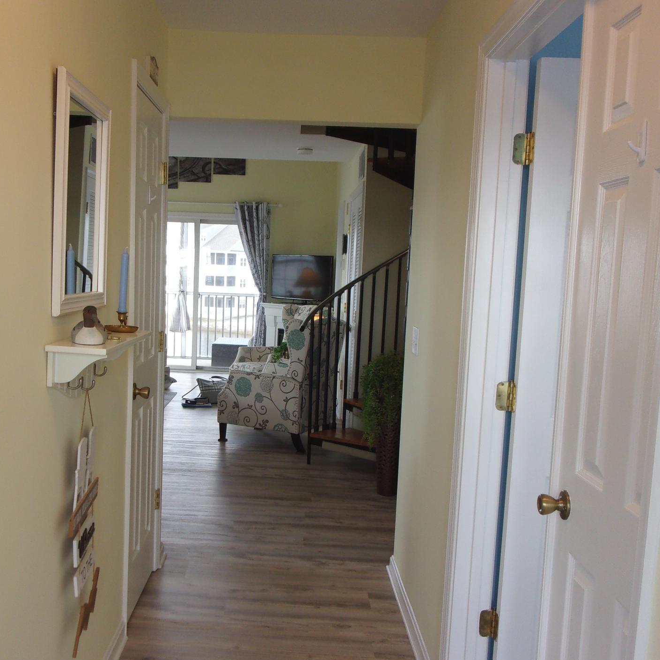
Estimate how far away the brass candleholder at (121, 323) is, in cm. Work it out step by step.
Edge pixels: (104, 327), (138, 328)
Actual span ≈ 9.9 cm
Apparent span = √((138 − 104)² + (328 − 327)²) = 34 px
Focal length ≈ 780 px
Depth = focal length × actual span ÷ apparent span = 780 × 9.9 ÷ 34 = 227.1 cm
